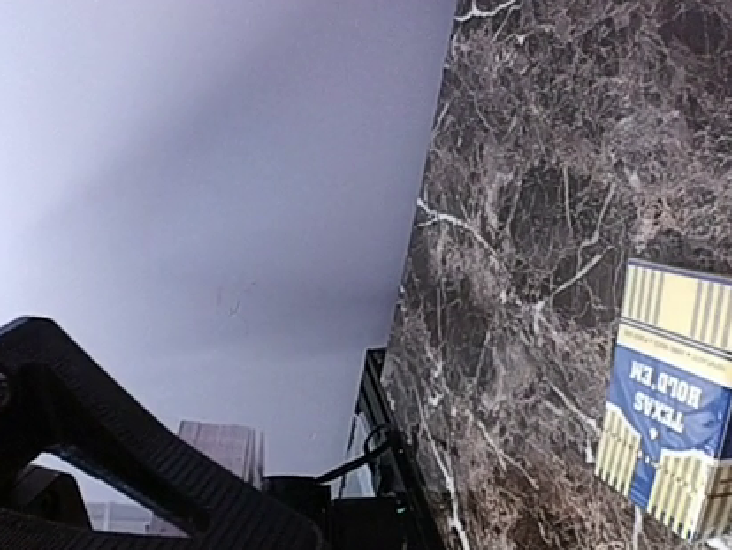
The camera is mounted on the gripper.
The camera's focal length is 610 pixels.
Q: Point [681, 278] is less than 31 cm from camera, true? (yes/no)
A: Yes.
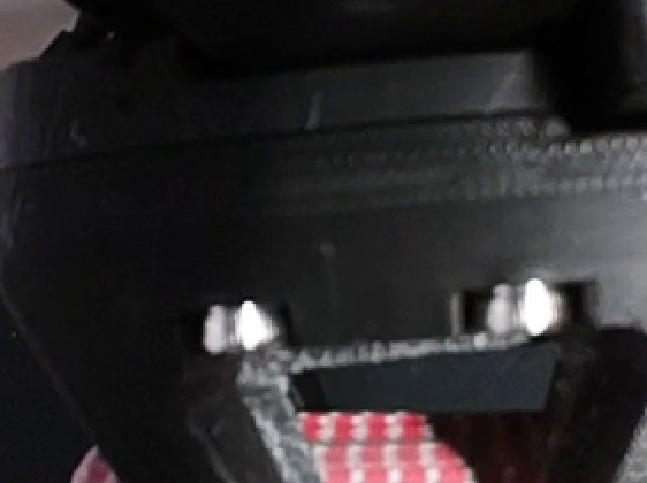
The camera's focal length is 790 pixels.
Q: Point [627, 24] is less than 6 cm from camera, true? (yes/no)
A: Yes.
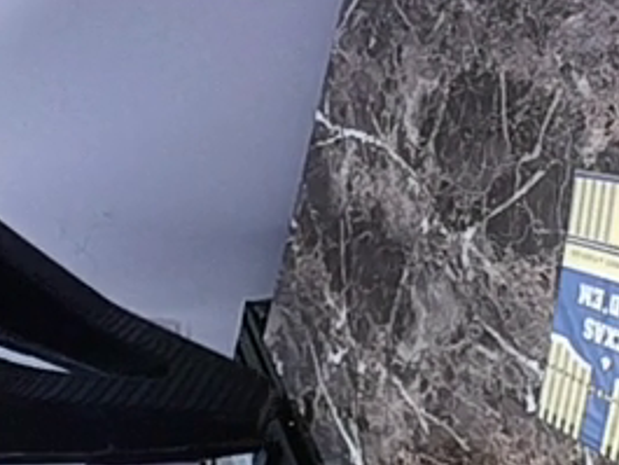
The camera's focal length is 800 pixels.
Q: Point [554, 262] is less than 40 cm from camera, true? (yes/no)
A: Yes.
